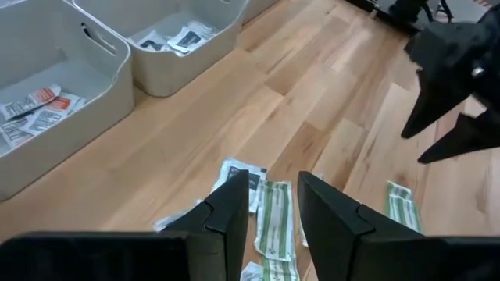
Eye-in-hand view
Query: In which direction, leftward or rightward from the camera, would a sideways sweep of the green-white strip at pixel 401,210 bring it into contact with the green strip at pixel 268,187?
Result: leftward
Query: Were the green strip at pixel 268,187 and the green-white strip at pixel 401,210 swapped, would the camera then see the green strip at pixel 268,187 to the left or right of the green-white strip at pixel 401,210?
Result: right
